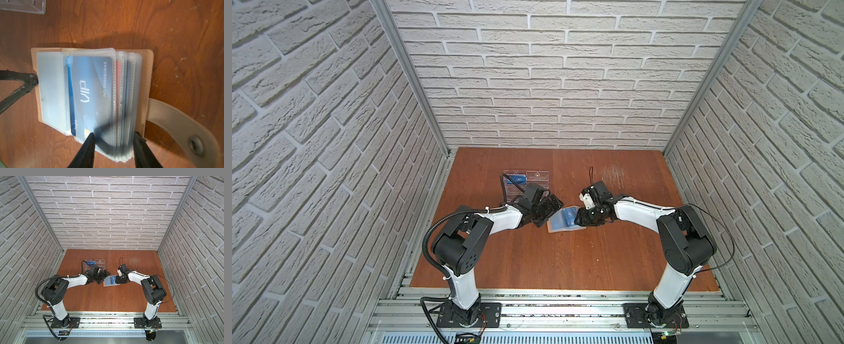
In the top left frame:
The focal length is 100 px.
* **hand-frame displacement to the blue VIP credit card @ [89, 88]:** left: 0.9 inches, up: 1.8 inches, forward: 0.5 inches
